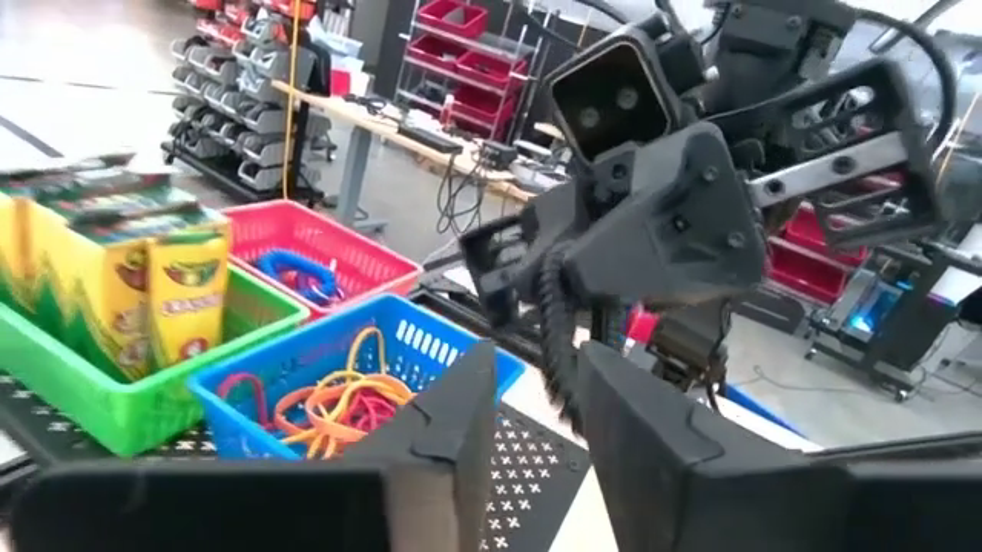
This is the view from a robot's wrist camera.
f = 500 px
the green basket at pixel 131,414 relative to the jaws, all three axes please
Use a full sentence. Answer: From the current fingertip position, the green basket at pixel 131,414 is reached by moving 17.1 cm left, 7.5 cm down and 8.7 cm forward.
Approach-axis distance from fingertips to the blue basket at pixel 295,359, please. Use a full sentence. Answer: The fingertips would come level with the blue basket at pixel 295,359 after a forward move of 14.9 cm.
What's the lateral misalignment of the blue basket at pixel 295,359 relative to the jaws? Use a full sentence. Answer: Relative to the jaws, the side-to-side position of the blue basket at pixel 295,359 is 12.2 cm left.
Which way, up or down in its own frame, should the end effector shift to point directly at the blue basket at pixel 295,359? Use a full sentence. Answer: For pointing at the blue basket at pixel 295,359, the required vertical shift in the tool frame is down.
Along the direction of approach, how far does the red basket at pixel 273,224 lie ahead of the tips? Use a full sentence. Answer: Counting only the direction the gripper points, the red basket at pixel 273,224 is ahead of the jaw tips by 32.0 cm.
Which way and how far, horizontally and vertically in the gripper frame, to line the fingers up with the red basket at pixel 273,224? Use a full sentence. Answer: The sideways and vertical offset from the gripper's axis to the red basket at pixel 273,224 is 20.2 cm left and 4.5 cm down.
